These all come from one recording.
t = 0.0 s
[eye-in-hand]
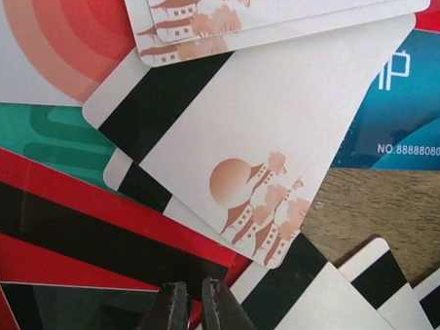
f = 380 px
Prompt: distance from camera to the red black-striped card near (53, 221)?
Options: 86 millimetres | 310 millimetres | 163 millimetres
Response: 86 millimetres

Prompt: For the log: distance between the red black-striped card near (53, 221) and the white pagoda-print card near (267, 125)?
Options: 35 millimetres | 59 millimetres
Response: 59 millimetres

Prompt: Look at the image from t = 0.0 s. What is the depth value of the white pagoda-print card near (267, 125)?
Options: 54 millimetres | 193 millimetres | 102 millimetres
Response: 102 millimetres

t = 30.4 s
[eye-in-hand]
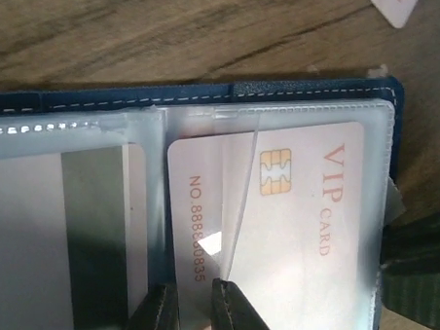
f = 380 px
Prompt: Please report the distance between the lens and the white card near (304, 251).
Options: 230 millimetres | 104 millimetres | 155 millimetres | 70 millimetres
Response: 104 millimetres

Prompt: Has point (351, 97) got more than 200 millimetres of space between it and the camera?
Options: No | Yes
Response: No

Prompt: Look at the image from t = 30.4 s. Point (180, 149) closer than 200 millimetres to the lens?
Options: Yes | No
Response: Yes

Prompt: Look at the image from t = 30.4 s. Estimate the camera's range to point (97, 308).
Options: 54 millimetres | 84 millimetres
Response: 84 millimetres

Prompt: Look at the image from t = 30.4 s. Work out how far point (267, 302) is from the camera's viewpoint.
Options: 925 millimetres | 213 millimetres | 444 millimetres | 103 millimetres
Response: 103 millimetres

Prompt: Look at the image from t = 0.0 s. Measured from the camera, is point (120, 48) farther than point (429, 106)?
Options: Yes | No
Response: No

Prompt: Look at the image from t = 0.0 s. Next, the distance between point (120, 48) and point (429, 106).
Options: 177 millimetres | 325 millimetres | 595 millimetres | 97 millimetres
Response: 97 millimetres

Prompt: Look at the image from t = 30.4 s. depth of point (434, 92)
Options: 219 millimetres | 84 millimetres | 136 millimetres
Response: 136 millimetres

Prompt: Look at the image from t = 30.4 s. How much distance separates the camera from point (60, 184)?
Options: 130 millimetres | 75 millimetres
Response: 75 millimetres

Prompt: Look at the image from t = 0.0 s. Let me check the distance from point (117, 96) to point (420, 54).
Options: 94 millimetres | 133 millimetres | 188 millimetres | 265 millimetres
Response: 94 millimetres

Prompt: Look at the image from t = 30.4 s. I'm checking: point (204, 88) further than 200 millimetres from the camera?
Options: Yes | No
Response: No

